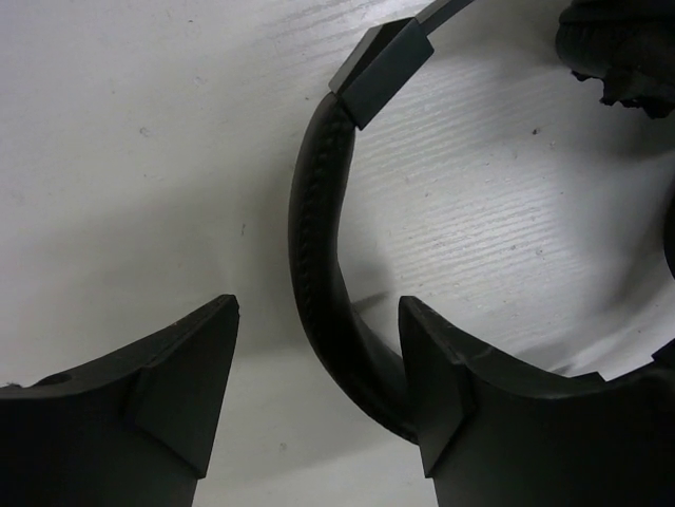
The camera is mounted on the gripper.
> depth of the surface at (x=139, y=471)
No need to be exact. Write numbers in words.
three inches
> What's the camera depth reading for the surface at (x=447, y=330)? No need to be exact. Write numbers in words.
four inches
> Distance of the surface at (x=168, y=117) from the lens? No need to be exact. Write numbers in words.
five inches
